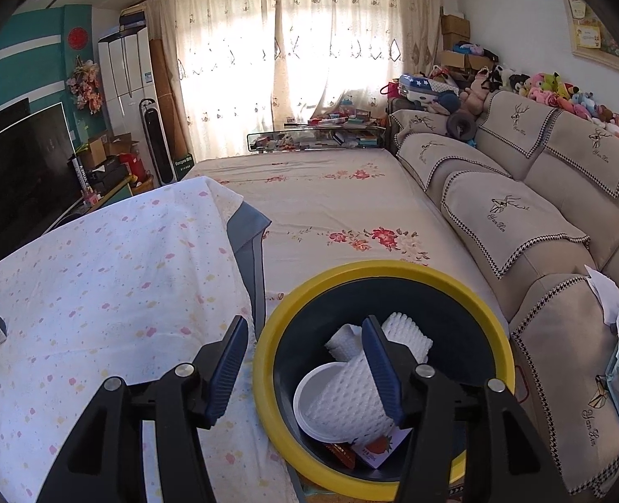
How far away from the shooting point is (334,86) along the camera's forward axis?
7.029 ft

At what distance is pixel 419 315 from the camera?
0.268m

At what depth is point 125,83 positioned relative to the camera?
1.475 metres

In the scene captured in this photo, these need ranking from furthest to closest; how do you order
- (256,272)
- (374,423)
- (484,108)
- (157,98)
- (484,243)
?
(157,98)
(484,108)
(484,243)
(256,272)
(374,423)

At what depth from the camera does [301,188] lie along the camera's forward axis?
1.514 meters

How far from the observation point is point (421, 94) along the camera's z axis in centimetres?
160.0

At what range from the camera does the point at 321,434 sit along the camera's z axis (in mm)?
218

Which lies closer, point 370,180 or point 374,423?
point 374,423

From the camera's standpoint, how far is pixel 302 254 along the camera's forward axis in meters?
1.032

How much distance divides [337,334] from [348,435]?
4.73 inches

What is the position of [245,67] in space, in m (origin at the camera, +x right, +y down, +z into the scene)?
(-0.617, -1.830, 1.980)

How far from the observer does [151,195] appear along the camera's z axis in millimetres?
294

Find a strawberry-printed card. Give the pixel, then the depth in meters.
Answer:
[379,445], 0.237 meters

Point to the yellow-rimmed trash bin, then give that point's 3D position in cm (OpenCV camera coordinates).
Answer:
(265,385), at (-3.3, 10.2, 17.3)

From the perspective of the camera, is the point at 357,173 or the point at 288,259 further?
the point at 357,173

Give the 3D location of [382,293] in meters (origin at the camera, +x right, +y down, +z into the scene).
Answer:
(0.082, 0.046, 0.273)

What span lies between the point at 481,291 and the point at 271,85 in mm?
2474

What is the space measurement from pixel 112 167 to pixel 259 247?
1.928 meters

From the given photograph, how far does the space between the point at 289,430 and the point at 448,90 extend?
7.490 ft
